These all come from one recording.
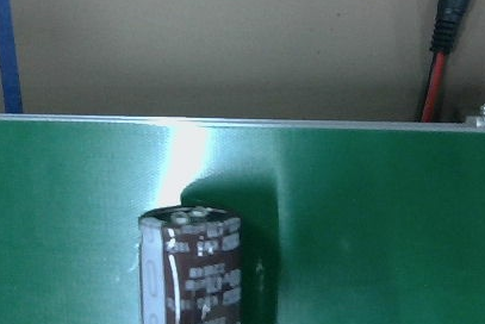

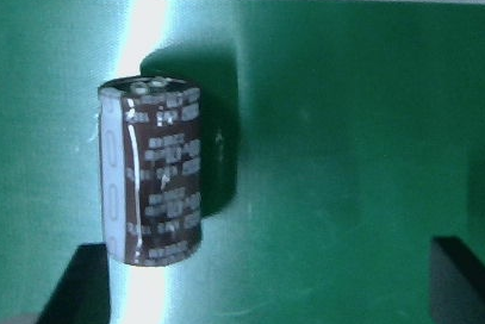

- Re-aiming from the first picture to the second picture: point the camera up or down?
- down
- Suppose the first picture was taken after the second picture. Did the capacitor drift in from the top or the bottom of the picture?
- the top
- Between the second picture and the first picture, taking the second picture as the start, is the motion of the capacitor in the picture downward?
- yes
